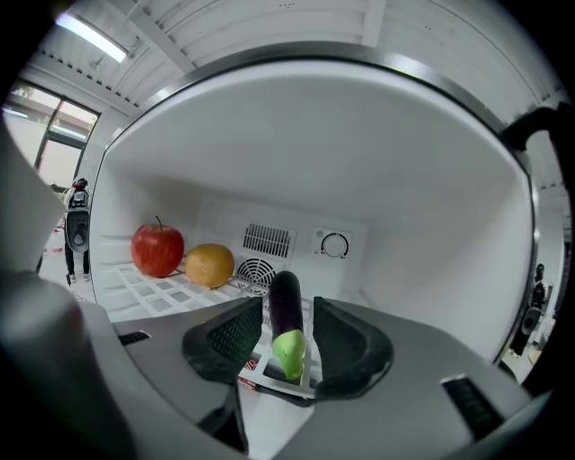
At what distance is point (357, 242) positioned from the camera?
0.208m

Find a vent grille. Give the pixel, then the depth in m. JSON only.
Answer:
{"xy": [266, 239], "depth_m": 0.242}

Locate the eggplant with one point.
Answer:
(286, 314)

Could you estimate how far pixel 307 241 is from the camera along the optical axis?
0.227 meters

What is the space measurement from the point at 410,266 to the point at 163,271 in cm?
28.0

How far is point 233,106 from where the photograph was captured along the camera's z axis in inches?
2.42

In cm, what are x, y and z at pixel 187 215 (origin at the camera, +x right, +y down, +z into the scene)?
(-20.6, -3.0, 24.2)

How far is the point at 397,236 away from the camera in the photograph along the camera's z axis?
0.409 feet

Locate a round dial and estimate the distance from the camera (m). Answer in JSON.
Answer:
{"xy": [333, 245], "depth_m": 0.217}

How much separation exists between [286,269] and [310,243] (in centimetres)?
6.1

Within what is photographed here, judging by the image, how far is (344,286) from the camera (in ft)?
0.689

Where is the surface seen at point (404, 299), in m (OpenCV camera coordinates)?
(0.101, 0.060, 0.088)

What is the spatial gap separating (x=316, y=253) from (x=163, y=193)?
11.00 inches

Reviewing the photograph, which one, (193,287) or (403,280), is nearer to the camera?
(403,280)

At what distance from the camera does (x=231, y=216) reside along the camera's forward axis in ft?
0.848

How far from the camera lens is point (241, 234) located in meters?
0.252

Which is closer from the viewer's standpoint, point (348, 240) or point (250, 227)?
point (348, 240)

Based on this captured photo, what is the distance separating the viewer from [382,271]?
13.9 centimetres

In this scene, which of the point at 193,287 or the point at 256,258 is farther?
the point at 256,258

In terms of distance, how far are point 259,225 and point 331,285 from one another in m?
0.165
